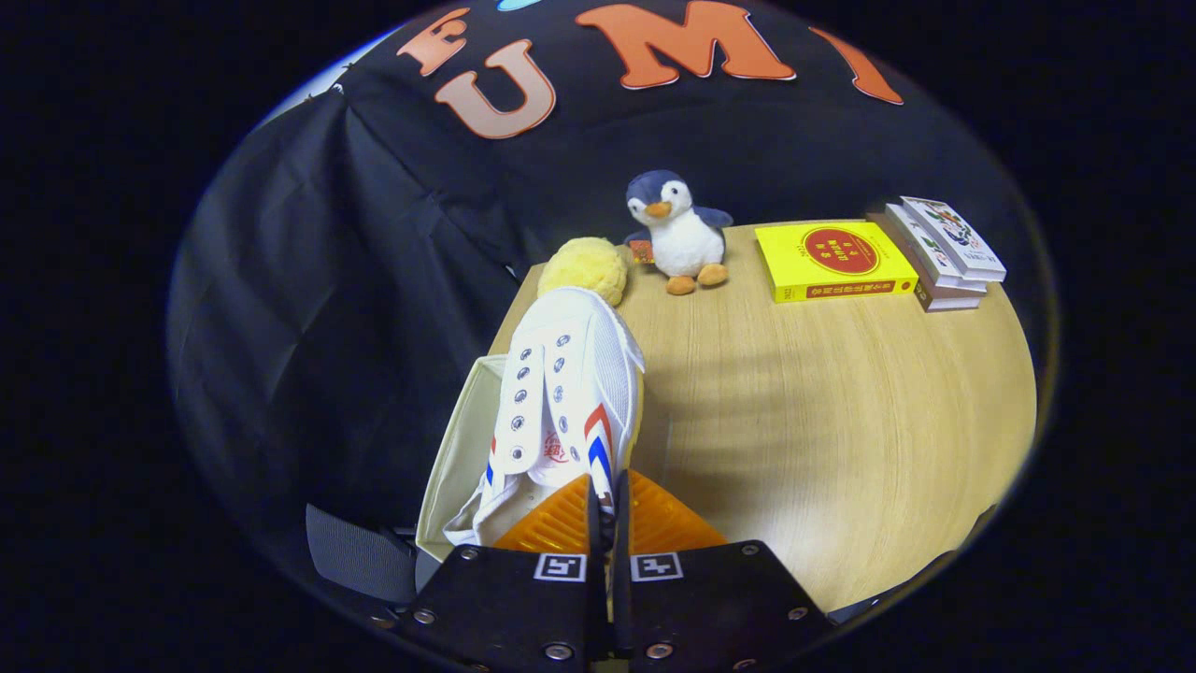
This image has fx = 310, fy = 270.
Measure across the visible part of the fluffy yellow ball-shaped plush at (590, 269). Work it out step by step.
True size ≈ 14.2 cm
Edges: (545, 265), (627, 274)
Size in pixels = √((627 - 545)² + (274 - 265)²) = 82 px
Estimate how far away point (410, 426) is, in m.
0.75
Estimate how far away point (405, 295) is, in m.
0.80
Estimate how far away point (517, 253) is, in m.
0.95
